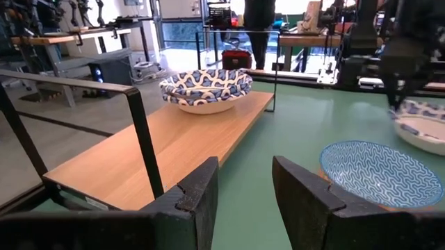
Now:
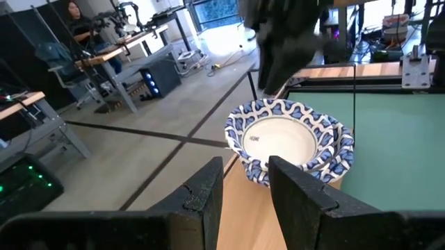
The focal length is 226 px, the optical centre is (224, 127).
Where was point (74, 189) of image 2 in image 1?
out of view
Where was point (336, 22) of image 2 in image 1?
[283, 62]
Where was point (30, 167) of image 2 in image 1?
out of view
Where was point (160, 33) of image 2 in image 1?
[121, 35]
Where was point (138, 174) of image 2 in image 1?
hidden
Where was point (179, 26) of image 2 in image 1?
[142, 36]
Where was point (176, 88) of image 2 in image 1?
hidden
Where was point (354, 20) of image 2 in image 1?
[298, 65]
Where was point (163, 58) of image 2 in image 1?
[118, 59]
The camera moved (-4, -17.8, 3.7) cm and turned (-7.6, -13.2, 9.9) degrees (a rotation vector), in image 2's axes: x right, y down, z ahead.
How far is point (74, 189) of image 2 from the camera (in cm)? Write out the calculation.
Same point in image 1: out of view, so can't triangulate
Depth ≈ 212.4 cm
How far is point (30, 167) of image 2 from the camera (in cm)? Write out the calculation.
Same point in image 1: out of view, so can't triangulate
Depth ≈ 199.2 cm
